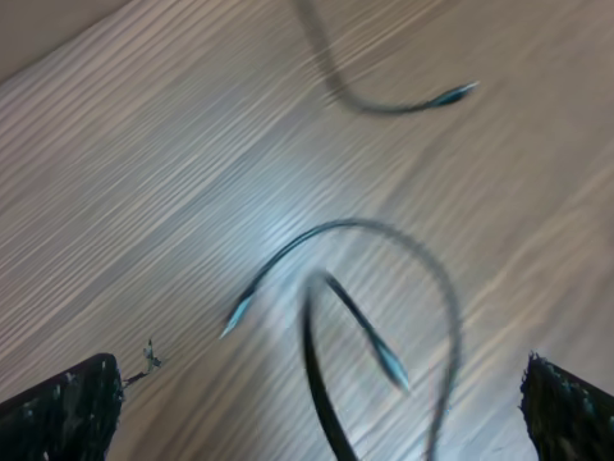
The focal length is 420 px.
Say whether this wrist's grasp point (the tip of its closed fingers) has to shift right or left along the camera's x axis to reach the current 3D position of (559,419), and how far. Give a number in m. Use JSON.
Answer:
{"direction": "right", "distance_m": 0.046}

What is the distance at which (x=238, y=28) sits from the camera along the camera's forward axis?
1.171ft

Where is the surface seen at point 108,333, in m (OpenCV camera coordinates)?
(-0.142, 0.074, 0.304)

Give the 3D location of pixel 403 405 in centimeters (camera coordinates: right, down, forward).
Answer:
(7.5, 13.5, 31.6)

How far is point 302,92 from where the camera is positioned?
1.157ft

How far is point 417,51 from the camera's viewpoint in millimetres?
372

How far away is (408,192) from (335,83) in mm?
113

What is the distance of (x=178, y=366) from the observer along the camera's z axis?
30.4 cm

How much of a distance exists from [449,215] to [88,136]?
0.296m

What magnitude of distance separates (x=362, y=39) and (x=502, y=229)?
0.208 metres

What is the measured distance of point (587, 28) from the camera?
0.399m

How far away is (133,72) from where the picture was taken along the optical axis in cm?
34.0

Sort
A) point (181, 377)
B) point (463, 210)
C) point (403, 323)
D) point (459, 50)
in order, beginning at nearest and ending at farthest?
1. point (181, 377)
2. point (403, 323)
3. point (463, 210)
4. point (459, 50)

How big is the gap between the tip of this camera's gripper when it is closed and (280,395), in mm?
232

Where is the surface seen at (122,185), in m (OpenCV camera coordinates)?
(-0.140, -0.035, 0.323)

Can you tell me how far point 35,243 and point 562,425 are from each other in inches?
13.37

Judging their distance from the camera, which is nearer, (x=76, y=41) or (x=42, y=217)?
(x=42, y=217)

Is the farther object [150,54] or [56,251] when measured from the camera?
[150,54]

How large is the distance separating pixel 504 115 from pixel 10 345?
434mm

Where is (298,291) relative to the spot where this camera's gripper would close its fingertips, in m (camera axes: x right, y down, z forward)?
(-0.010, 0.013, 0.228)

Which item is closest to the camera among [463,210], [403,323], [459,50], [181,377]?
[181,377]

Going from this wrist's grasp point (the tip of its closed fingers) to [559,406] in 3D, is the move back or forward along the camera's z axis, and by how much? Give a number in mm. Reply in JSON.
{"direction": "back", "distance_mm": 17}

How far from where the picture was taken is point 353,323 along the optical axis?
323 millimetres

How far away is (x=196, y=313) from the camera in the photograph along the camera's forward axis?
0.312 metres

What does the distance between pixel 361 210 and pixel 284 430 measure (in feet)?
0.582

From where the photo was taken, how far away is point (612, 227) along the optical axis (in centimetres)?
36.3
